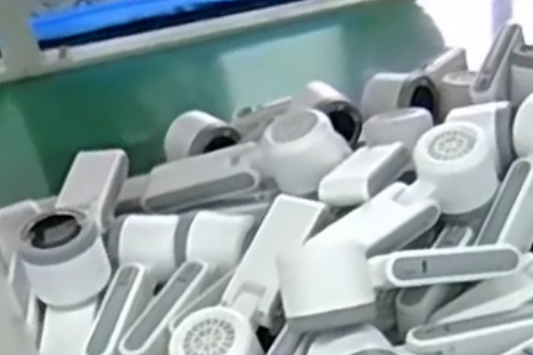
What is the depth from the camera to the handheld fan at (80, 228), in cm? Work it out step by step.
Edges: (85, 150), (59, 307)
Real size across the line of sight ≈ 12.3 cm
Size in the image = √((85 − 59)² + (307 − 150)²) = 159 px
Focal length ≈ 970 px
Distance from the camera = focal length × real size / size in the image = 970 × 12.3 / 159 = 75.0 cm
